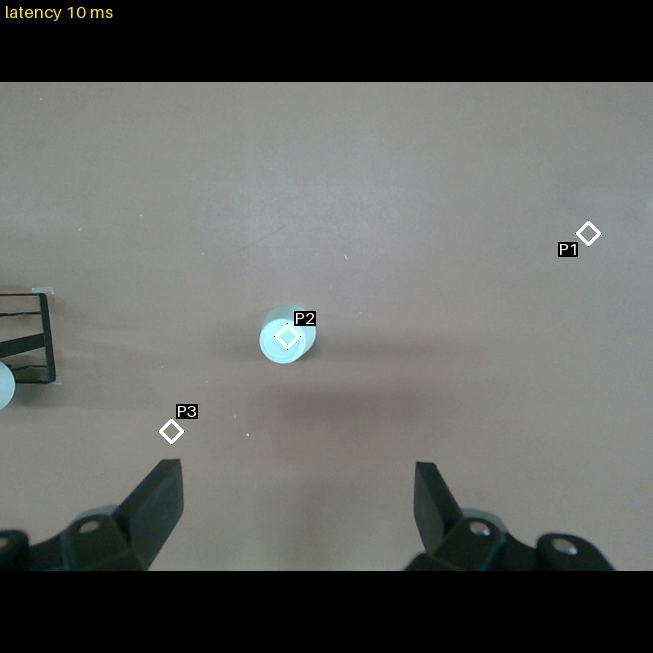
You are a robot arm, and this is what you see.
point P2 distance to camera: 0.479 m
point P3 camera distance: 0.591 m
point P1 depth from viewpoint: 0.537 m
